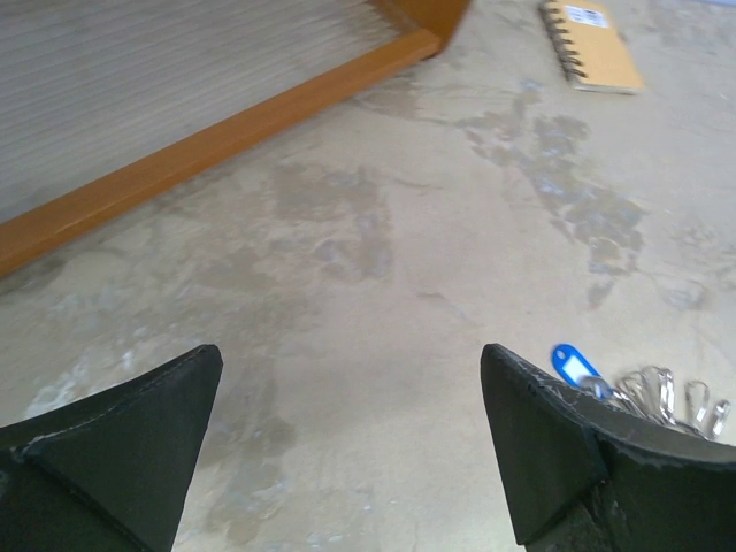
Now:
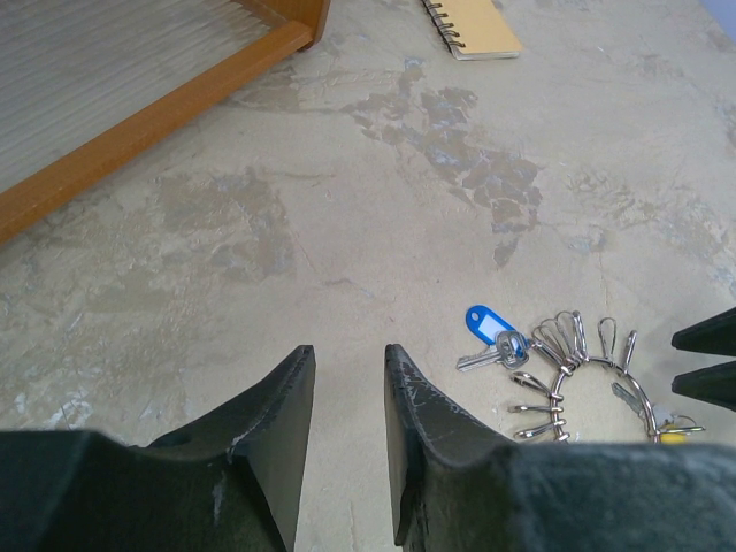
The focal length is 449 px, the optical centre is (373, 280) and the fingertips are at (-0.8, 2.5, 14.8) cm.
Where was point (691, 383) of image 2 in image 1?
out of view
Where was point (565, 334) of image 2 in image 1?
[651, 390]
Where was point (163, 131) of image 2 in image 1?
[291, 121]
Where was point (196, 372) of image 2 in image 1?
[286, 361]
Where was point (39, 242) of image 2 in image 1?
[163, 209]
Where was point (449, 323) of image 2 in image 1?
[534, 357]
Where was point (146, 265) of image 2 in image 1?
[254, 247]
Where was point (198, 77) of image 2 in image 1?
[327, 73]
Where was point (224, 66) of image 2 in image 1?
[353, 65]
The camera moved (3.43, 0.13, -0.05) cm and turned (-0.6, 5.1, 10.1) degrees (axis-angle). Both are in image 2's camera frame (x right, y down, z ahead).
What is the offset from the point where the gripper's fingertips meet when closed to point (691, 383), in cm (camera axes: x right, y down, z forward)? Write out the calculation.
Same point in image 1: out of view, so can't triangulate
Depth by eye ≈ 27.4 cm
Right of the camera ≈ 19.7 cm
Down from the camera ≈ 6.4 cm
Offset = (right, down, depth) − fingertips = (19.7, 6.4, 27.4) − (-0.8, 2.5, 14.8) = (20.5, 3.9, 12.6) cm
Between the fingers? no
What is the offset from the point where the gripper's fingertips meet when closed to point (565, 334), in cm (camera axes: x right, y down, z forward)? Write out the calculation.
Same point in image 1: (651, 390)
Lens distortion: small
Corrected for the turn = (651, 390) rotated by (0.6, -5.1, -10.1) degrees = (612, 335)
Disparity in x = 612 − 565 = 47 px
Pixels from centre = 612 − 373 = 239 px
Depth = (focal length × move right − pixels from centre × move ahead) / disparity = (449 × 3.43 − 239 × (-0.05)) / 47 = (1540.07 − (-11.95)) / 47 = 1552.02 / 47 = 33.0 cm
Right of the camera = (x − centre x) × depth / focal length = (565 − 373) × 33.0 / 449 = 14.1 cm
Down from the camera = (y − centre y) × depth / focal length = (334 − 280) × 33.0 / 449 = 4.0 cm
Offset = (right, down, depth) − fingertips = (14.1, 4.0, 33.0) − (-0.8, 2.5, 14.8) = (14.9, 1.5, 18.2) cm
Between the fingers? no
